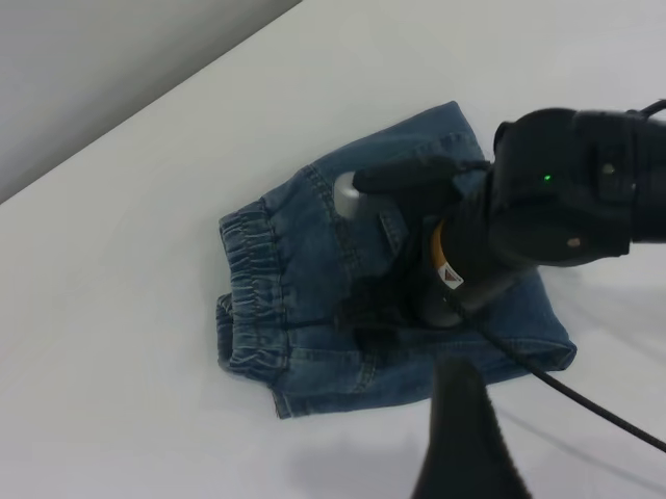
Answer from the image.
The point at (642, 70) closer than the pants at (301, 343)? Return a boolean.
False
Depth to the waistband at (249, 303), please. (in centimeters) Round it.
47 cm
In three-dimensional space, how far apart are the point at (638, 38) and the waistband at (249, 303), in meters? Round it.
0.40 m
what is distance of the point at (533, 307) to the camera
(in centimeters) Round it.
47 cm
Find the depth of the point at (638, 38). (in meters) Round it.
0.55 m
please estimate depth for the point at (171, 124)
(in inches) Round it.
22 in
